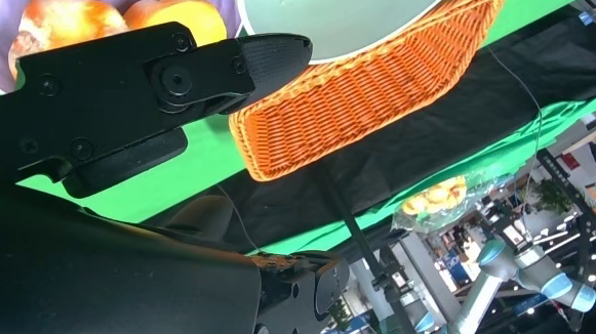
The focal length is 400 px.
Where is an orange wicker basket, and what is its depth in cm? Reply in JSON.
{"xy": [340, 101], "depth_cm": 50.5}
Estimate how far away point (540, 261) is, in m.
1.043
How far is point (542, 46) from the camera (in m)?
0.980
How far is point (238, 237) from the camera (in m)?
0.945
